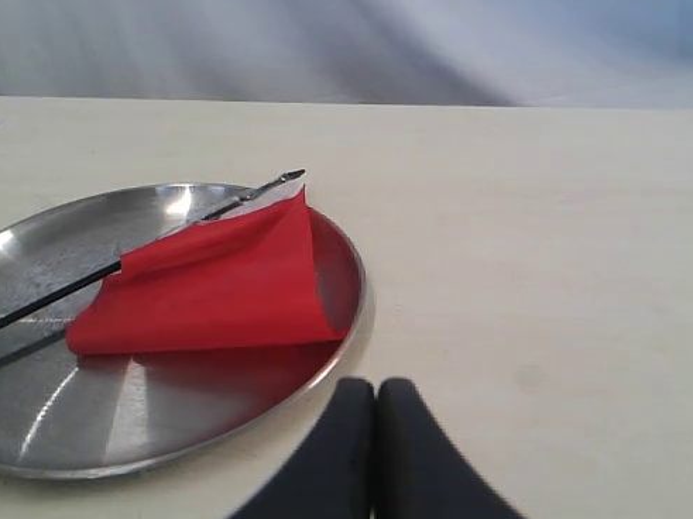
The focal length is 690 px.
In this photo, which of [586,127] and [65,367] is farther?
[586,127]

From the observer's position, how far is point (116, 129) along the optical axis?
64.5 cm

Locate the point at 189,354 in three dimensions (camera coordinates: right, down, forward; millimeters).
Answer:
(-85, 52, 382)

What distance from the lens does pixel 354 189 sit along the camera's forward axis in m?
0.53

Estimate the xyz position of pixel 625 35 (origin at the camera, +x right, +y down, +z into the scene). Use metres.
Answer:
(0.377, -0.302, 0.936)

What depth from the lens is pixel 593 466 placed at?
1.036 feet

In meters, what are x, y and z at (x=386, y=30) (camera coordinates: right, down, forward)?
(0.058, -0.338, 1.023)

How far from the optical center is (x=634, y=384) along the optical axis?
356mm

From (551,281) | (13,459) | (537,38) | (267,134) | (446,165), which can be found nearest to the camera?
(13,459)

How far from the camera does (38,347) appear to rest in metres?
0.39

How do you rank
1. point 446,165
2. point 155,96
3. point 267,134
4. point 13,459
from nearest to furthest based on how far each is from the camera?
point 13,459 → point 446,165 → point 267,134 → point 155,96

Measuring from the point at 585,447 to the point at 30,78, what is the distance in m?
1.12

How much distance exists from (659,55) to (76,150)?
0.75 metres

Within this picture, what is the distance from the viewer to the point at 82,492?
0.32m

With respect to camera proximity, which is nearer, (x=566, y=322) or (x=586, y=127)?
(x=566, y=322)

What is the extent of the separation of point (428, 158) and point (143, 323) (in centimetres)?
28.7

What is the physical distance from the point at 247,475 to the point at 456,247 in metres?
0.21

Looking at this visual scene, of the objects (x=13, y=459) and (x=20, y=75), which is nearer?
(x=13, y=459)

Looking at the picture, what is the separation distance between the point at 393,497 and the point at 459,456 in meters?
0.01

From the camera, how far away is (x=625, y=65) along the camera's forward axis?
3.134 feet

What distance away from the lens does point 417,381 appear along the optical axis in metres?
0.36

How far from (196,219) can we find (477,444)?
0.842ft

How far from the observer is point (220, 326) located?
14.54 inches
